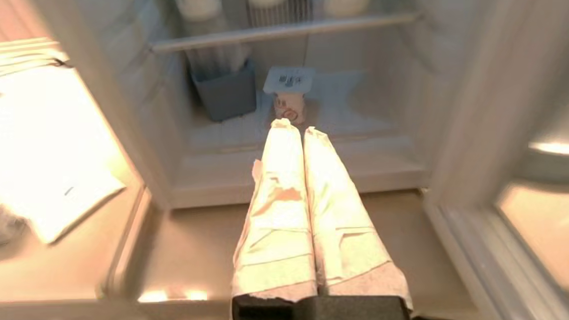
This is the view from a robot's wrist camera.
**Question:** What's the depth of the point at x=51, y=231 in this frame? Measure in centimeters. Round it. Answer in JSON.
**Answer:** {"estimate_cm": 44}

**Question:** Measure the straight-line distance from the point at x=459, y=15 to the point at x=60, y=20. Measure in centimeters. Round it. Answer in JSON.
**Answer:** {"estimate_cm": 32}

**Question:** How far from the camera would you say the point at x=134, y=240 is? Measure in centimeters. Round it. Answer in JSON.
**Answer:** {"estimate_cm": 40}

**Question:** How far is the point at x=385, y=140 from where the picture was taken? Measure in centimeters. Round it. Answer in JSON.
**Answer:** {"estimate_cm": 44}

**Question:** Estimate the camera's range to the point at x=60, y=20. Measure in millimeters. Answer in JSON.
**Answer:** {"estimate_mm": 251}

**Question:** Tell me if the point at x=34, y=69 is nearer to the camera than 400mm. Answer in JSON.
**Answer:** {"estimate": false}

